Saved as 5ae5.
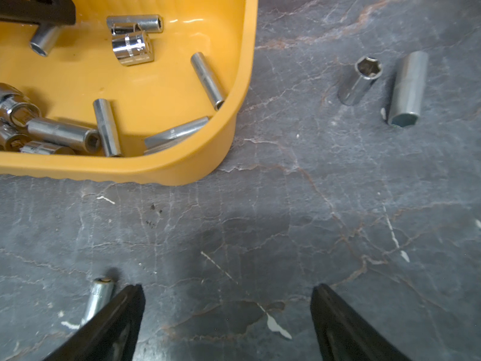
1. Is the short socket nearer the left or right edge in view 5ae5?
left
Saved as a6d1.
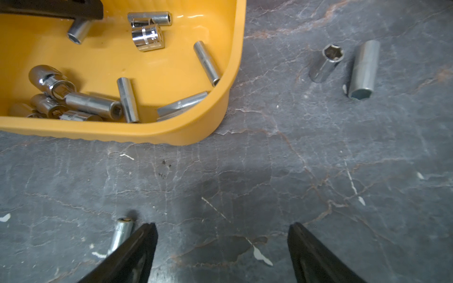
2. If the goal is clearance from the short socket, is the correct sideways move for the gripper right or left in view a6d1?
right
